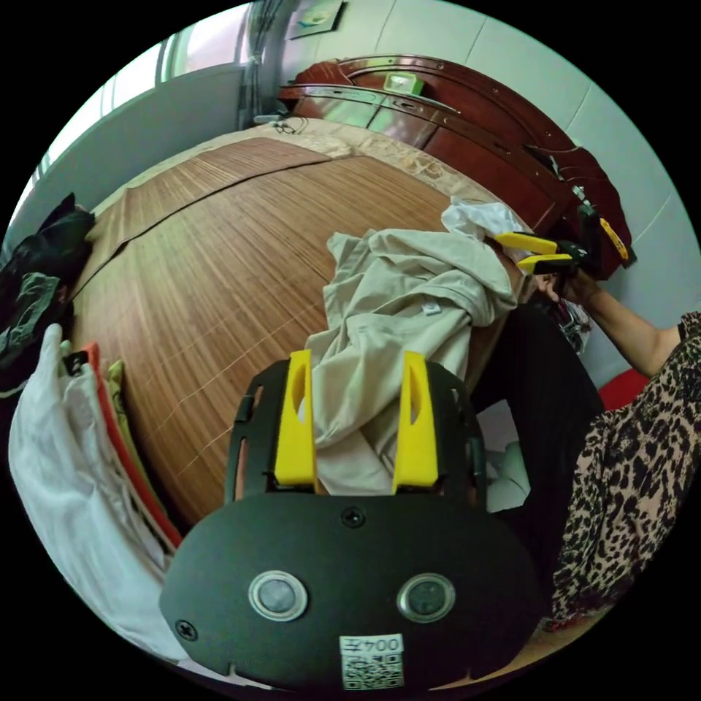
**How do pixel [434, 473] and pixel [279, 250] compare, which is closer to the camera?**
pixel [434, 473]

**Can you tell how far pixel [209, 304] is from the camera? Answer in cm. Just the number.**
26.6

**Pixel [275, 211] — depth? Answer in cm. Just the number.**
36.9

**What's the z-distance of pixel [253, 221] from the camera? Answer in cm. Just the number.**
34.8

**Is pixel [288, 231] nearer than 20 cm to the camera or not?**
no

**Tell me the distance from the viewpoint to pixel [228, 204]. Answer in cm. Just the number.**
36.0

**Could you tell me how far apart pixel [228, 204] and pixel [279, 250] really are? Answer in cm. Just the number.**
24.7

